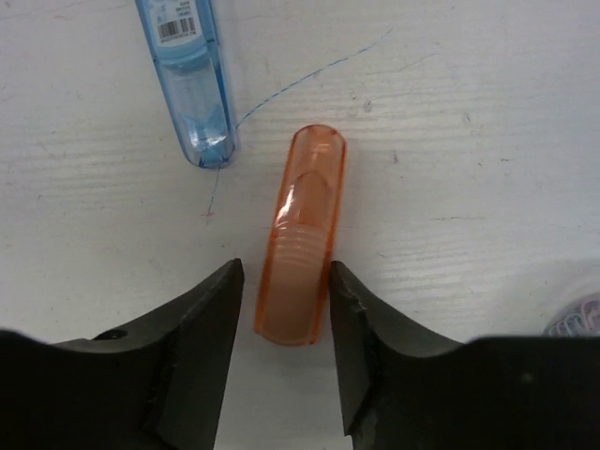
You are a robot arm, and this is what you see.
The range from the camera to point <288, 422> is 16.3 centimeters.
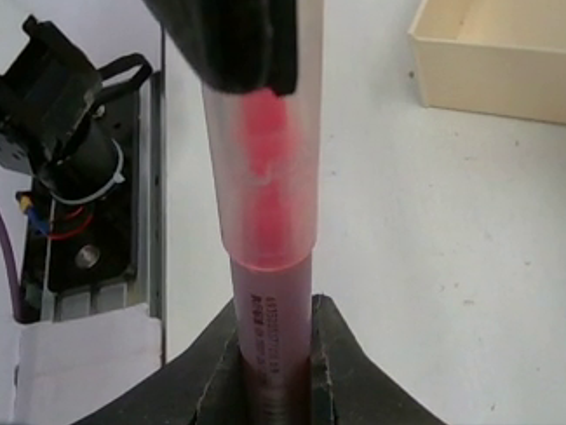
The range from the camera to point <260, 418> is 11.0 centimeters.
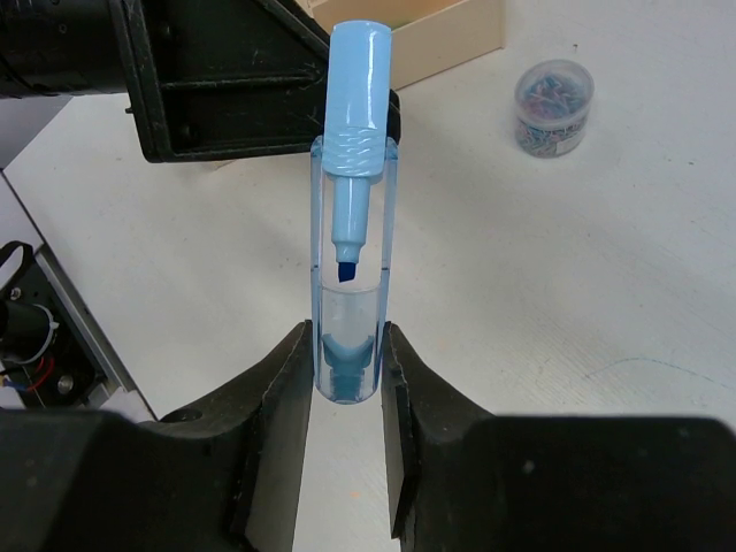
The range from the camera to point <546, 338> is 35.3 centimeters.
